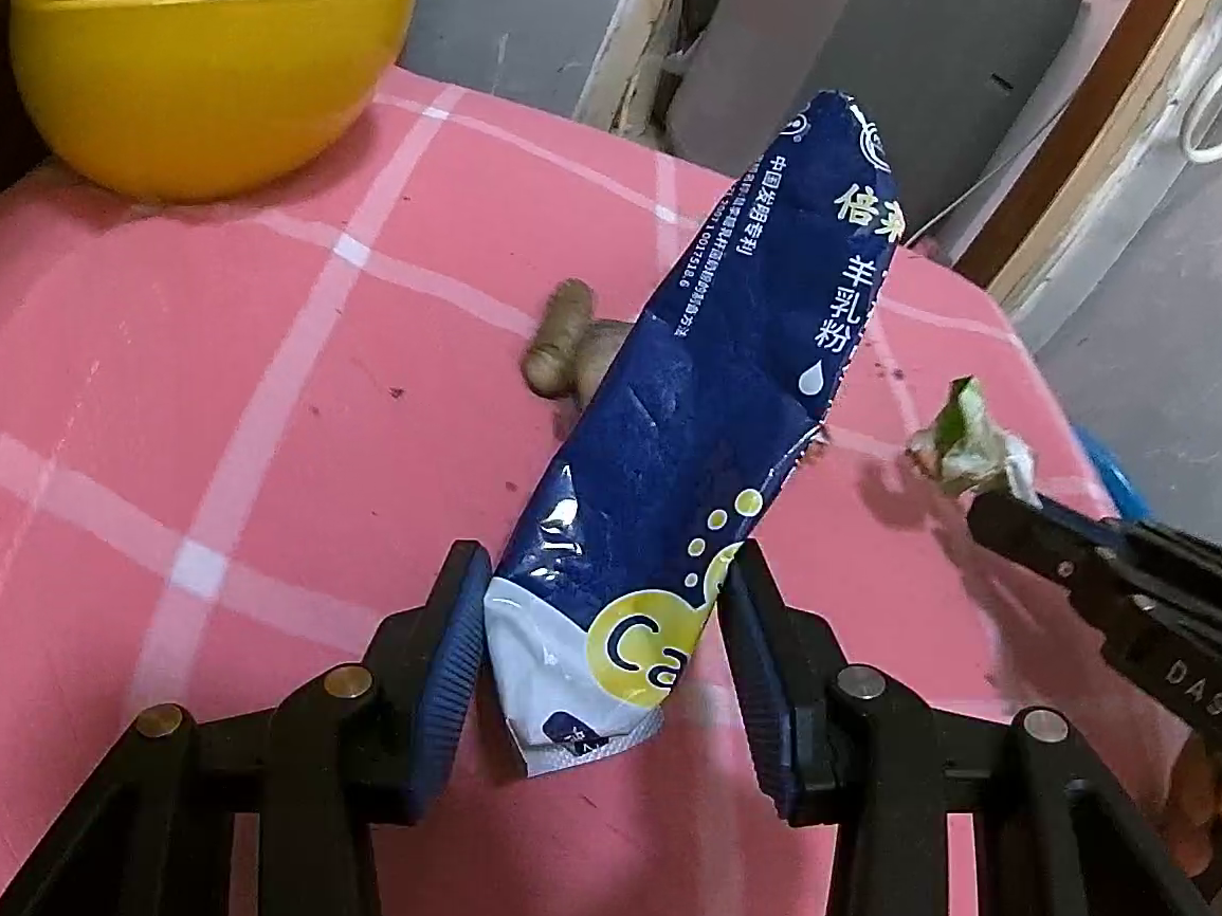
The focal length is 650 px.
> Judging by the image, how wide do you think the long blue milk-powder pouch at x=723, y=379 is? Give it in cm. Tell me briefly.
Close to 4.1 centimeters.
> What's the camera's distance to the long blue milk-powder pouch at x=723, y=379? Give it in cm. Tell me briefly.
Its depth is about 12.3 centimeters.
> For the log: distance between the yellow bowl at x=210, y=67 and the long blue milk-powder pouch at x=723, y=379? Give it in cm. Tell me briefly.
Approximately 13.9 centimeters.
> Depth reading at the yellow bowl at x=210, y=67? Give it in cm. Tell me briefly.
Somewhere near 12.1 centimeters.
